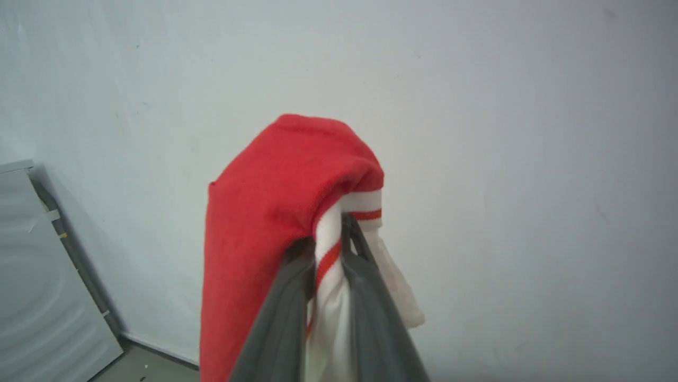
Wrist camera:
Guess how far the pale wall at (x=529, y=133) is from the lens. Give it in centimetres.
approx. 31.2 centimetres

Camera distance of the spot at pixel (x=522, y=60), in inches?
approx. 11.5 inches

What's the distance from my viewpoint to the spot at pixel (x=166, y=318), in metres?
approx. 0.918 metres

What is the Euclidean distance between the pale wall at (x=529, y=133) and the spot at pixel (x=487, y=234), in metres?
approx. 0.148 metres

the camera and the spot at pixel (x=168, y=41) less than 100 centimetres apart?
yes

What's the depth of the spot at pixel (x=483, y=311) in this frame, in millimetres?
approx. 413 millimetres

